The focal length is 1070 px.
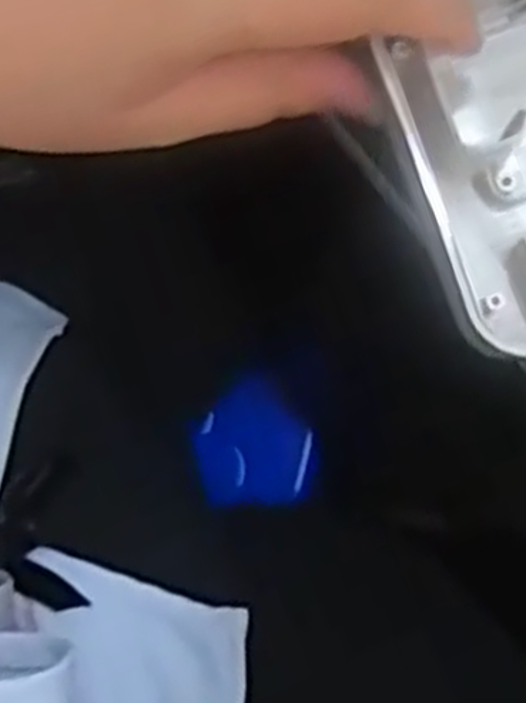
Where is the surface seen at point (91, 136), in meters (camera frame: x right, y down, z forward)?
(-0.042, -0.053, 0.260)

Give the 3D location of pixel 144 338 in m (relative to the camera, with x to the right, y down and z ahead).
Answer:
(-0.054, -0.007, 0.505)

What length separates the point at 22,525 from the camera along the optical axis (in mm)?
355

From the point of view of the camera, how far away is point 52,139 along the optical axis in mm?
261

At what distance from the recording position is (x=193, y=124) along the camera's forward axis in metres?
0.264

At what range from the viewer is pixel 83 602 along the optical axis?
360 mm

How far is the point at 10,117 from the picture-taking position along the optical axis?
0.838 ft

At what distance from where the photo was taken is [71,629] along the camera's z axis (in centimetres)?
35.6

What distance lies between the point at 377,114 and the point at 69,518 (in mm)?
179

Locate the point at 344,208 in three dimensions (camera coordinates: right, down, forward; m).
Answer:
(0.037, -0.066, 0.485)

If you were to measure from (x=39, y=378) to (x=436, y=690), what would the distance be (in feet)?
0.826

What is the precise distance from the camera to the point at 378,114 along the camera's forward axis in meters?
0.271

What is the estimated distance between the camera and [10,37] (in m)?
0.240

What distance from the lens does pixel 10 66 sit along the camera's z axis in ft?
0.804
